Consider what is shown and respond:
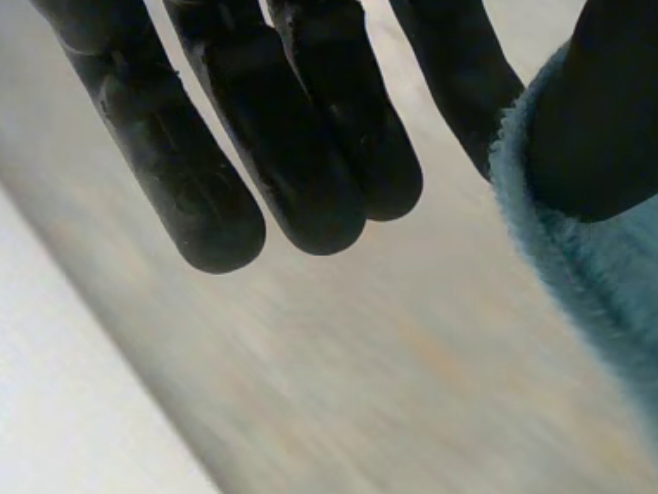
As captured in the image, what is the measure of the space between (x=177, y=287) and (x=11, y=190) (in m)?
0.308

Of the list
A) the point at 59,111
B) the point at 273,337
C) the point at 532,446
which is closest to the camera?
the point at 532,446

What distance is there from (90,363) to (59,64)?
0.413 meters

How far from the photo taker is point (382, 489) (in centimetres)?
56.7

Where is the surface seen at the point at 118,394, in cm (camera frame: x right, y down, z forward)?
(-21.3, 15.1, 71.1)

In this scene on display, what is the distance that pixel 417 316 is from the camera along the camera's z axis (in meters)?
0.597

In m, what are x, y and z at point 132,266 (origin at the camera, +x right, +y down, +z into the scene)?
(-0.213, 0.022, 0.766)

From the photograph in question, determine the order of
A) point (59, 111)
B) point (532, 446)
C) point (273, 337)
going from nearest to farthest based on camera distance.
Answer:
point (532, 446) → point (273, 337) → point (59, 111)

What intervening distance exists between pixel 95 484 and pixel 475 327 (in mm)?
375

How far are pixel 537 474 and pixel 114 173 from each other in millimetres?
575

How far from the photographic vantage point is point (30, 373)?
708 millimetres

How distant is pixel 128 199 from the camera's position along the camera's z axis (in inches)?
31.38

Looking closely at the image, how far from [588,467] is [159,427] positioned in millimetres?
414

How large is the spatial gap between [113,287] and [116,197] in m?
0.107

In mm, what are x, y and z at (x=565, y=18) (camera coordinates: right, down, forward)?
(227, -220, 634)

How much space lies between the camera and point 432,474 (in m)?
0.552

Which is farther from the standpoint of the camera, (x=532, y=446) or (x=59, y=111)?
(x=59, y=111)

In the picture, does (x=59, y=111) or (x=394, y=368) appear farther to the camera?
(x=59, y=111)

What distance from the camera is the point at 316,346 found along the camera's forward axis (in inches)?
24.97

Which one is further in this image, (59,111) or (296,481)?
(59,111)

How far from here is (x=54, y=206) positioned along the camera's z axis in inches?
33.42

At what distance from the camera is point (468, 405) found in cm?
55.5

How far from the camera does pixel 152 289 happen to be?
0.743 m
